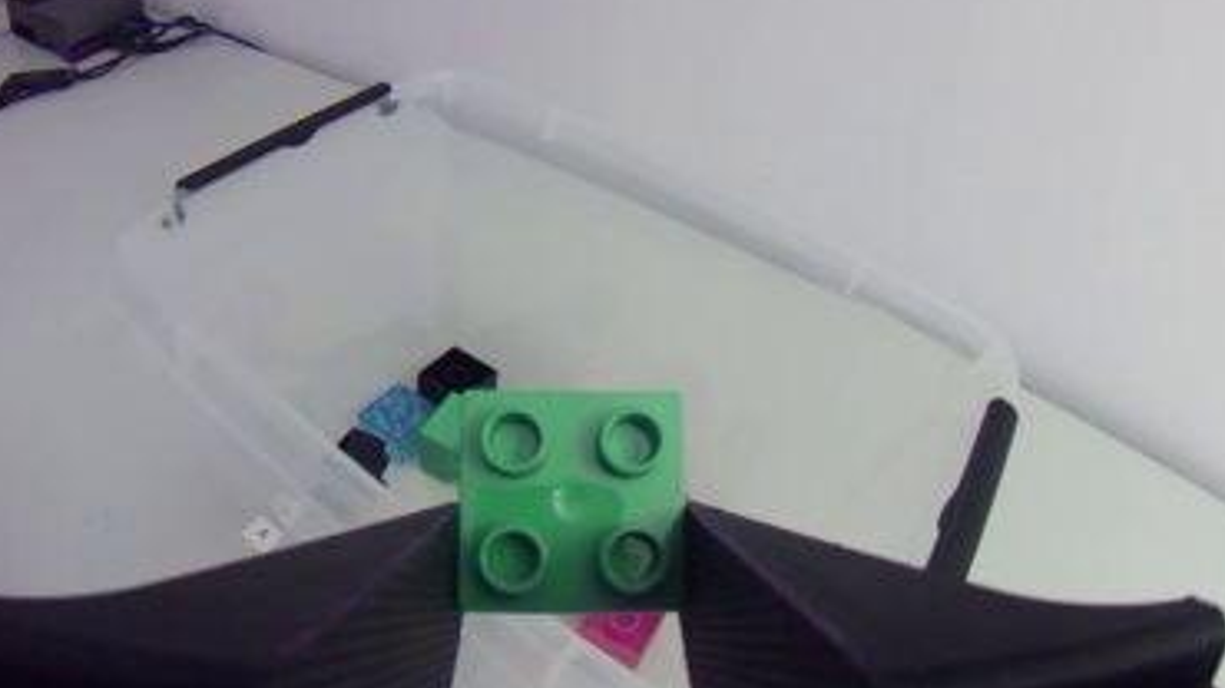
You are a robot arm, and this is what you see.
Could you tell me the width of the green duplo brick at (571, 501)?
about 3.0 cm
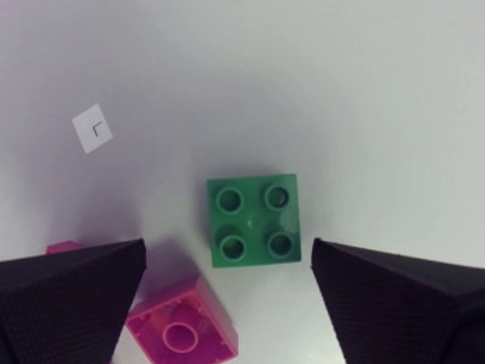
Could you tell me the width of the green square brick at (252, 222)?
about 3.1 cm
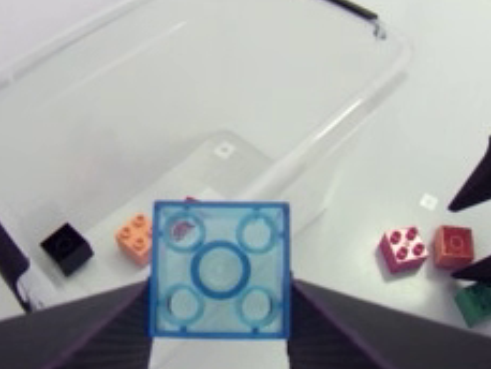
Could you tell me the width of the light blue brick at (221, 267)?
about 3.1 cm
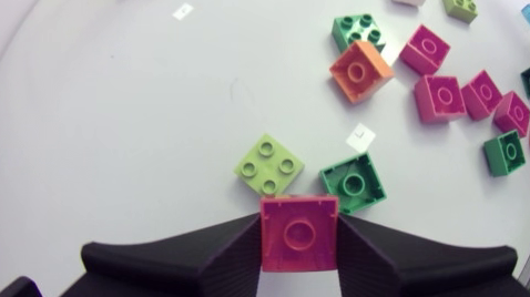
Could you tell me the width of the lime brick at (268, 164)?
about 3.2 cm
